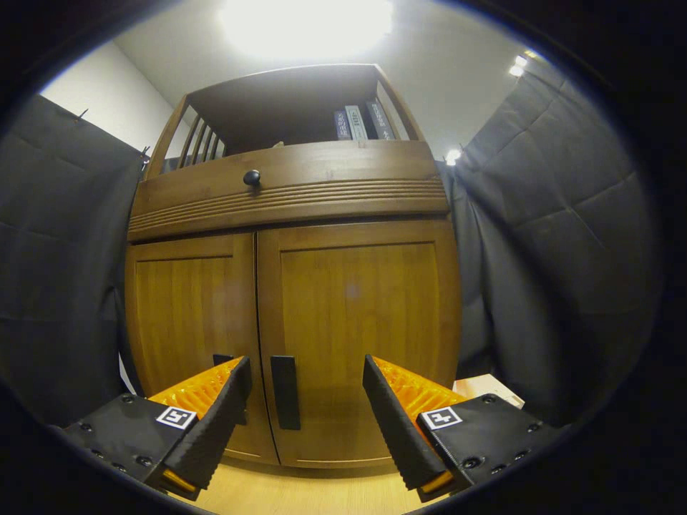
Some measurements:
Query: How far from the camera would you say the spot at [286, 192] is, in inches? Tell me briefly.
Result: 12.1 inches from the camera.
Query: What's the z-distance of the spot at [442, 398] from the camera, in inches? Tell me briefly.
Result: Roughly 3.4 inches.
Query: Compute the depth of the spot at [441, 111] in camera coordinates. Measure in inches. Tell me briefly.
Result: 51.3 inches, roughly.
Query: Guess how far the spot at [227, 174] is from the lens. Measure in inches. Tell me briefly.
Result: Estimated at 12.3 inches.
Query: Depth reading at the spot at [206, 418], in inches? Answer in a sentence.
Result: It's about 2.3 inches away.
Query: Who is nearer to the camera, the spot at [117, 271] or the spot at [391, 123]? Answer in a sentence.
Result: Pretty sure it's the spot at [391, 123].
